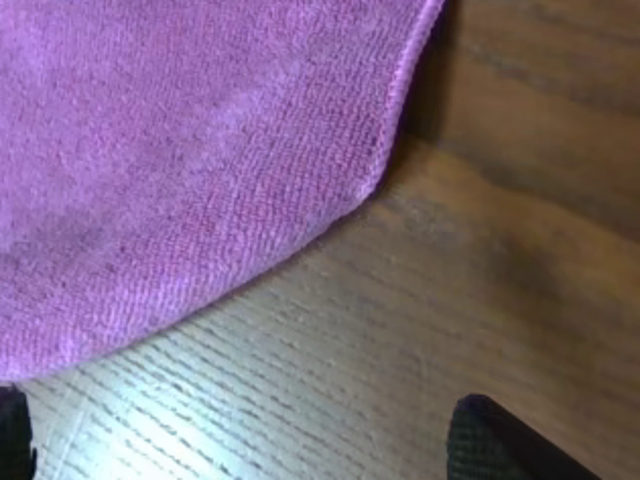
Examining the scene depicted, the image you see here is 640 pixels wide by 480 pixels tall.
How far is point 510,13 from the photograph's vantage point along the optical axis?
0.172m

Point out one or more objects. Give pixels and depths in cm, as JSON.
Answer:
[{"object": "cloth", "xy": [80, 106], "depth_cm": 20.5}]

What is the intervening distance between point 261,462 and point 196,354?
3.5 centimetres

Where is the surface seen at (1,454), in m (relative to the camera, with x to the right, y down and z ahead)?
(-0.041, 0.028, 0.081)

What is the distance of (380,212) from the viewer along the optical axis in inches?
7.01

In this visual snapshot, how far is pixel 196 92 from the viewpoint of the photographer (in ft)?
0.636

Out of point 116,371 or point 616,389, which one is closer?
point 616,389

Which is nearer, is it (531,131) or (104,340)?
(531,131)

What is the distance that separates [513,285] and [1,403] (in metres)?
0.123

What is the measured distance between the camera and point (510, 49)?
0.172 m

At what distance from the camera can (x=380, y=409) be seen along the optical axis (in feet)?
0.576

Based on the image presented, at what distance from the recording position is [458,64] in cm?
17.5

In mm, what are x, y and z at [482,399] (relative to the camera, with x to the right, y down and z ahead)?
(22, 22, 96)

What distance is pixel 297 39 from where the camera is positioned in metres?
0.185

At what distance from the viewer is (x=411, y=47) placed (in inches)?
6.62

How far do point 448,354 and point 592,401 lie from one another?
33mm

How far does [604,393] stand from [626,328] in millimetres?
16

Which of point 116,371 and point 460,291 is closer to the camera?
point 460,291
